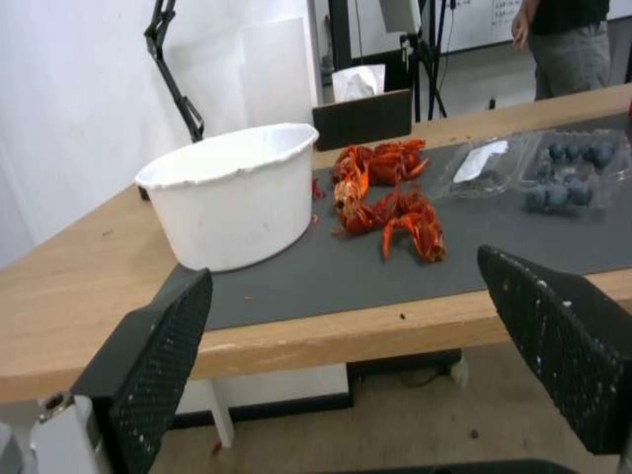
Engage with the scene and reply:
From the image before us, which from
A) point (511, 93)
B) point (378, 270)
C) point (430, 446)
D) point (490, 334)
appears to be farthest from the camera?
point (511, 93)

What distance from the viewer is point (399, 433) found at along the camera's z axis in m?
1.069

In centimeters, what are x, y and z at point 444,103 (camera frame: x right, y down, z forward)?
(112.7, -89.4, 279.4)

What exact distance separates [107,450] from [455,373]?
1294 mm

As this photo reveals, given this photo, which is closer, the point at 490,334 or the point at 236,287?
the point at 490,334

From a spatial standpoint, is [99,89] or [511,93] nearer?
[99,89]

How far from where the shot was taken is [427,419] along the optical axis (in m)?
1.089

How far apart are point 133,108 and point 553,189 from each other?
915mm

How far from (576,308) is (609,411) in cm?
1.8

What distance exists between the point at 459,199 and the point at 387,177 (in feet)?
0.374

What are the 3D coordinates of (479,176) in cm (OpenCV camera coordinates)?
(21.1, -6.1, 40.9)

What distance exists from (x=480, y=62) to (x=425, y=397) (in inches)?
93.79

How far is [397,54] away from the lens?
94.60 inches

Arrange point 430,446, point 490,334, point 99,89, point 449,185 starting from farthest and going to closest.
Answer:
point 430,446 → point 99,89 → point 449,185 → point 490,334

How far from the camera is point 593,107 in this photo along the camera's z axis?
0.671 meters

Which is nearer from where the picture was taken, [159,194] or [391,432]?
[159,194]

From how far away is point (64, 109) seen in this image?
2.742ft

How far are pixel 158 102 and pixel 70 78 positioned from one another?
0.222m

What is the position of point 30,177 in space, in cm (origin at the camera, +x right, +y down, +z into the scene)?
(-80.0, -13.1, 89.0)

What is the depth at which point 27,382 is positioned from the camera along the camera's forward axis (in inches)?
11.55

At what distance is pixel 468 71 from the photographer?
2.697 m

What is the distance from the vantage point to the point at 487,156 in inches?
17.50

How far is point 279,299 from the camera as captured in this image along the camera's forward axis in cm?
31.2
